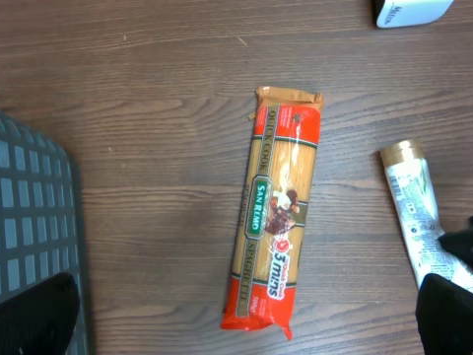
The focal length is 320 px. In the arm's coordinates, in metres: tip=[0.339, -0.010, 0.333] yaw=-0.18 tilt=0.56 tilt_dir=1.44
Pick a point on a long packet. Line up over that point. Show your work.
Long packet: at (275, 202)
Where the gripper would land: (249, 230)
Offset right in the image ≈ 0.033 m
Offset up in the image ≈ 0.035 m
Image right, in the arm's axes = (cos(yaw), sin(yaw)) = (cos(-0.18), sin(-0.18)) = (0.984, -0.179)
Image up, in the arm's axes = (-sin(yaw), cos(yaw)) = (0.179, 0.984)
Move = offset right * image right + offset up * image up = 0.033 * (0.984, -0.179) + 0.035 * (0.179, 0.984) = (0.039, 0.029) m
Goal = tip + move = (0.339, -0.010) + (0.039, 0.029) = (0.378, 0.019) m
Length of the move = sqrt(0.039^2 + 0.029^2) = 0.049 m
Lined up before the move (within 0.02 m)? 0.049 >= 0.02, so no
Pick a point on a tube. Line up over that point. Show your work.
Tube: at (406, 171)
Where the gripper would land: (249, 230)
Offset right in the image ≈ 0.192 m
Offset up in the image ≈ 0.073 m
Image right, in the arm's axes = (cos(yaw), sin(yaw)) = (cos(-0.18), sin(-0.18)) = (0.984, -0.179)
Image up, in the arm's axes = (-sin(yaw), cos(yaw)) = (0.179, 0.984)
Move = offset right * image right + offset up * image up = 0.192 * (0.984, -0.179) + 0.073 * (0.179, 0.984) = (0.202, 0.037) m
Goal = tip + move = (0.339, -0.010) + (0.202, 0.037) = (0.541, 0.027) m
Length of the move = sqrt(0.202^2 + 0.037^2) = 0.205 m
Lined up before the move (within 0.02 m)? 0.205 >= 0.02, so no
